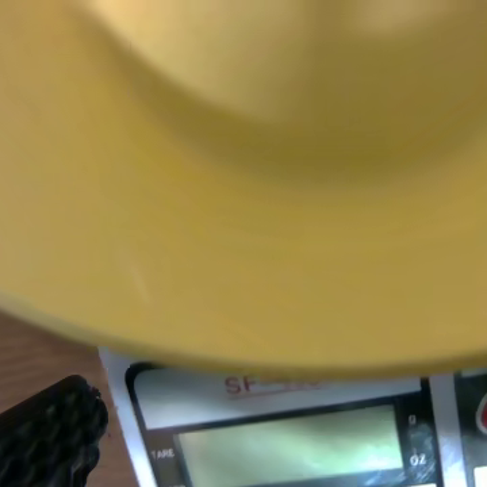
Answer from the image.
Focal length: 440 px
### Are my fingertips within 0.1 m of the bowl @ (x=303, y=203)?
Yes.

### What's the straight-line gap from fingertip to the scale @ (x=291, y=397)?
My estimate: 0.2 in.

